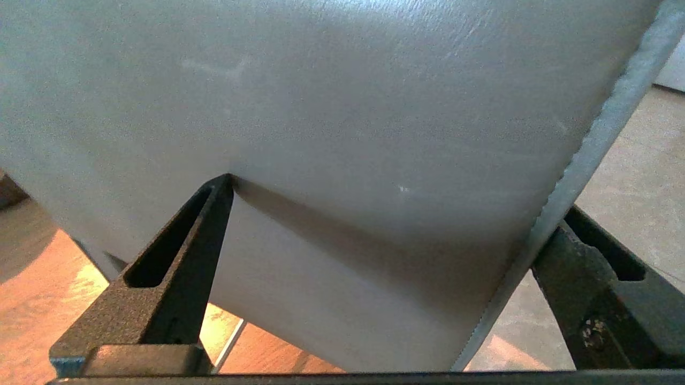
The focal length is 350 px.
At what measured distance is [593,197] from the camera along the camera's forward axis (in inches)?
42.04

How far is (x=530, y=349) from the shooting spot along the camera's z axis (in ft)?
2.39

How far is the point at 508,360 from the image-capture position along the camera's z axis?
711 mm

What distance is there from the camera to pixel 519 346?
0.74 metres

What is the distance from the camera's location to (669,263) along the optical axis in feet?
2.96
